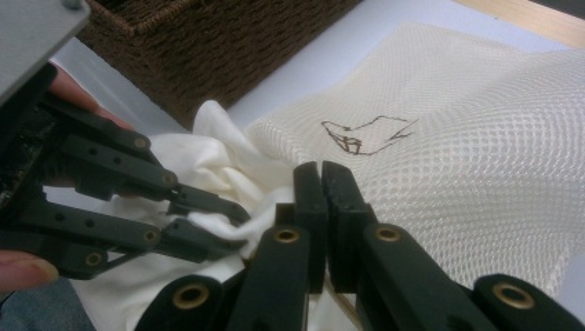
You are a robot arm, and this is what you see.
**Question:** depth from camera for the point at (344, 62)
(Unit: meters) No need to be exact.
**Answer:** 0.33 meters, roughly.

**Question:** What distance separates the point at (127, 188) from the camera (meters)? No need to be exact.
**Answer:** 0.15 meters.

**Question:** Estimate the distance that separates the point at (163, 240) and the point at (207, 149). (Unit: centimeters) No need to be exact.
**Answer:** Best guess: 6 centimeters.

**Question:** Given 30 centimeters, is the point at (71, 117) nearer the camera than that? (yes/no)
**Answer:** yes

